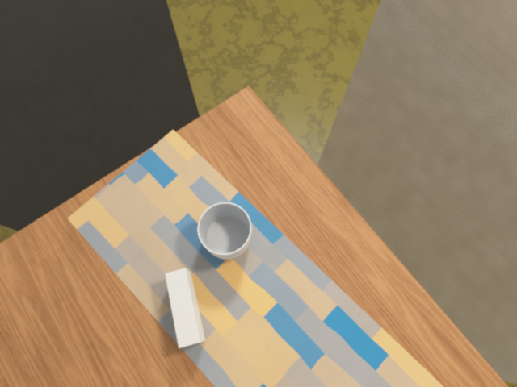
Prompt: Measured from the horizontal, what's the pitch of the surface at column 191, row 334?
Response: 0°

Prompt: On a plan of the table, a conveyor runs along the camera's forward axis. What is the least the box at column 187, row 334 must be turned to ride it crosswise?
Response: 75°

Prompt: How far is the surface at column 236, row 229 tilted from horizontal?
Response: 0°

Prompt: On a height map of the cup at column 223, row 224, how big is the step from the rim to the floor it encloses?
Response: 6 cm

